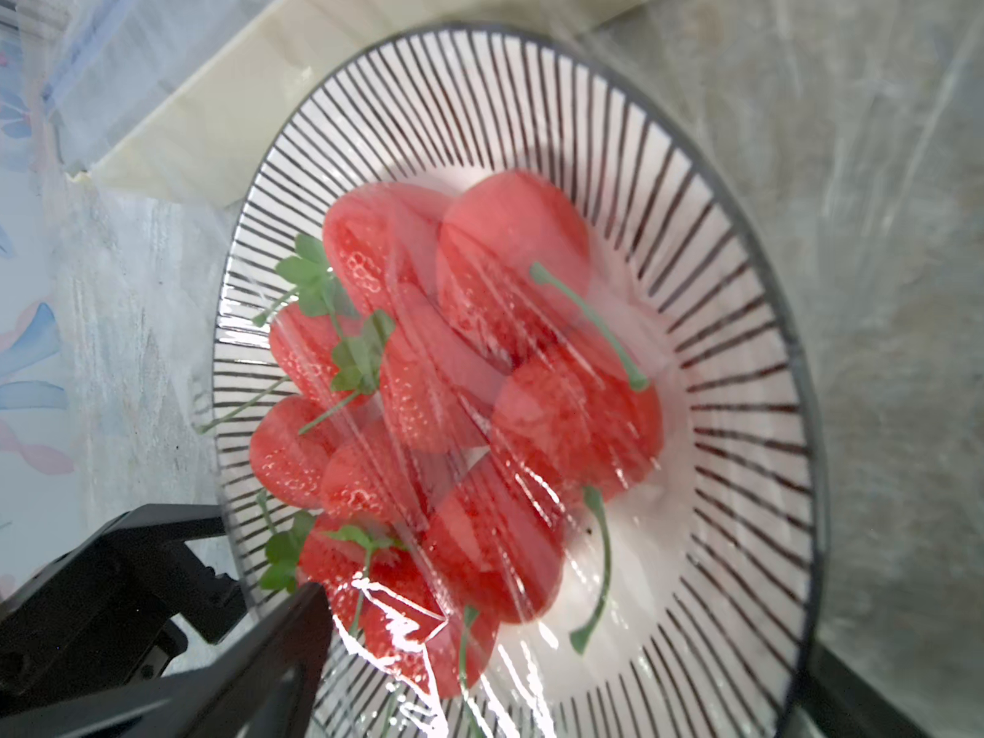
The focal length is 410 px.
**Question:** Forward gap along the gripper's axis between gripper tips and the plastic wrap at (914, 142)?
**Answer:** ~3.7 cm

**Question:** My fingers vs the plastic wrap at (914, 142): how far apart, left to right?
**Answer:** 8.0 cm right

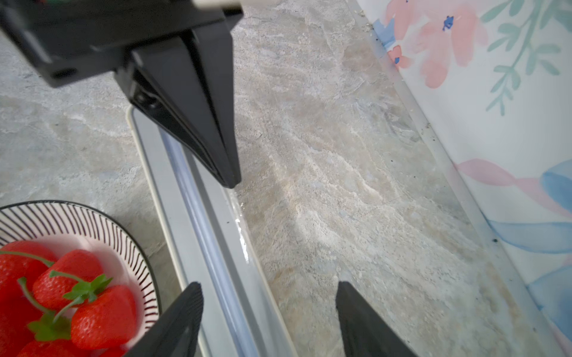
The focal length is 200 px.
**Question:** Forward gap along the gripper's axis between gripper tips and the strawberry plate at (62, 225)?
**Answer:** ~7.1 cm

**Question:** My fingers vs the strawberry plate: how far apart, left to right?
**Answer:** 18.0 cm left

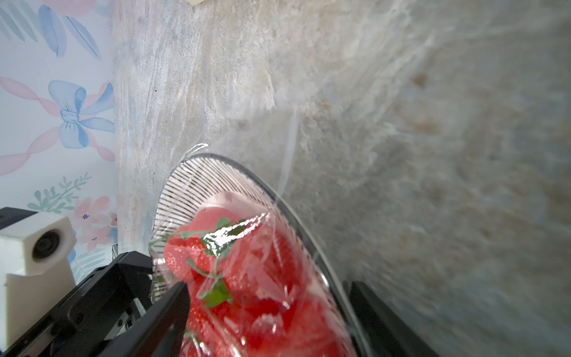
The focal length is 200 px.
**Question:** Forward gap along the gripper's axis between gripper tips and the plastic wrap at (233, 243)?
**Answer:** ~2.1 cm

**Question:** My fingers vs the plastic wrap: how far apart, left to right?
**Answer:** 2.3 cm left

